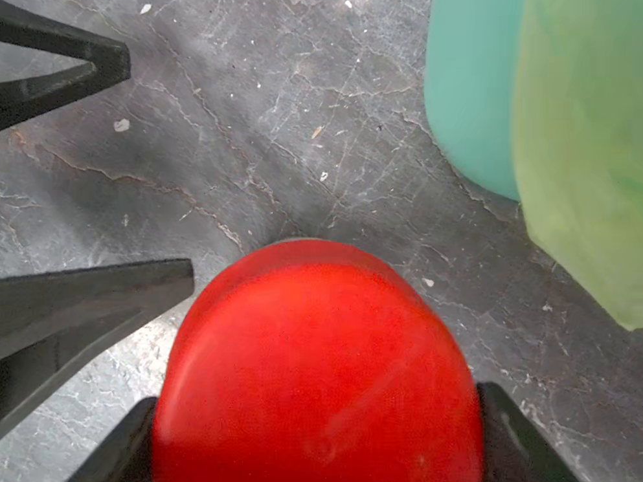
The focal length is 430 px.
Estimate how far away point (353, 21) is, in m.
0.231
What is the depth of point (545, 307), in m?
0.214
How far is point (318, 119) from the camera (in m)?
0.226
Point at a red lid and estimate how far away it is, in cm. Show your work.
Location: (318, 424)
Opposite edges: (156, 412), (478, 412)
Apparent size = 478 - 156 = 322 px
Physical size ≈ 6.1 cm
Depth = focal length × physical size / apparent size = 430 × 6.1 / 322 = 8.1 cm
